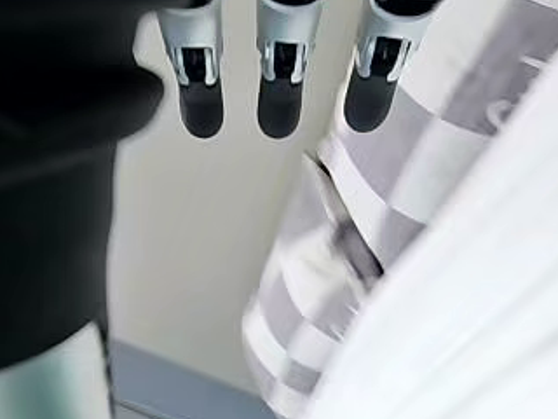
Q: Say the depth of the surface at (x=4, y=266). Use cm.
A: 5.6 cm.
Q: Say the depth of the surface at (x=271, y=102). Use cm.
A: 18.5 cm.
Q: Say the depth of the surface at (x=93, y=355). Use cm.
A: 6.9 cm.
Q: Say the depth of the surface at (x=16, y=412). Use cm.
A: 6.2 cm.
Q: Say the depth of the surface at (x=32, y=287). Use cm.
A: 5.9 cm.
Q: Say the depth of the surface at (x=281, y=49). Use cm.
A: 16.3 cm.
